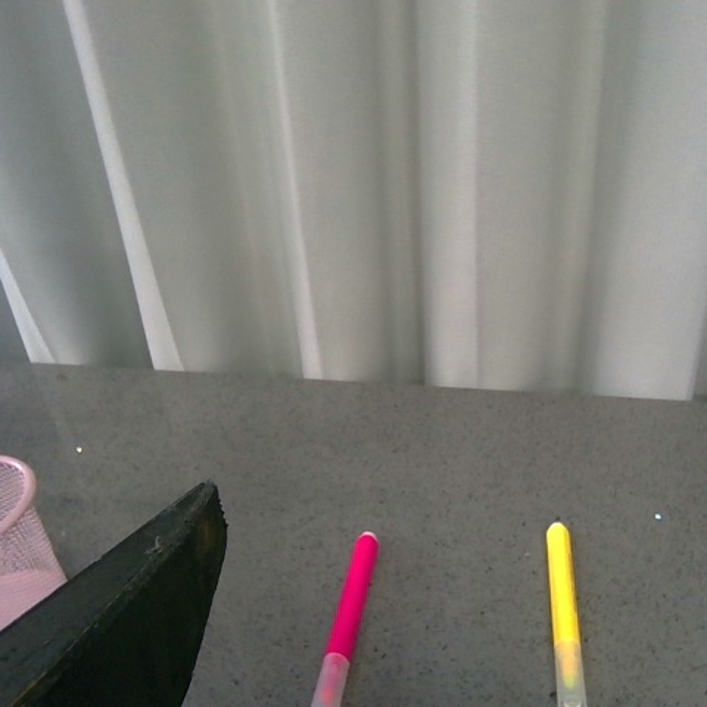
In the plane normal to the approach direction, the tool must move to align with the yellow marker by 7.9 cm to the right and 28.6 cm down.
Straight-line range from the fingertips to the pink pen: 34.6 cm.
